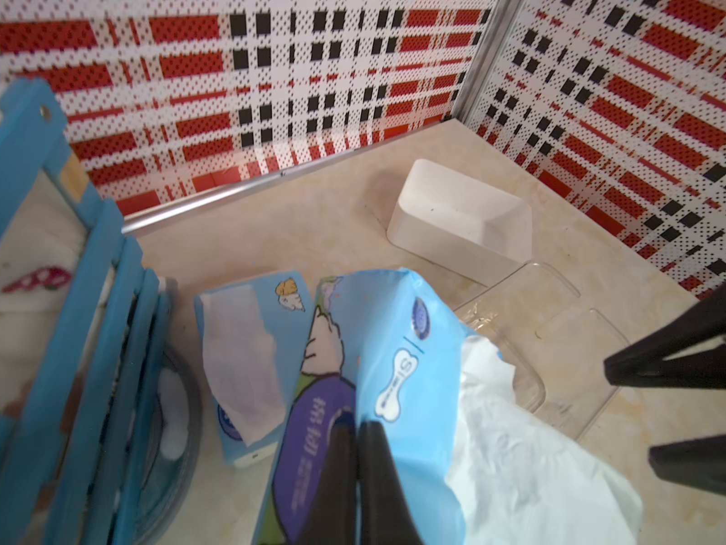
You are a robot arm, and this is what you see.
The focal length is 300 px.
the spot at (197, 189) camera range: 0.438 metres.
the spot at (322, 399) camera range: 0.103 metres.
the spot at (83, 226) camera range: 0.178 metres.
the spot at (494, 321) camera range: 0.398 metres.
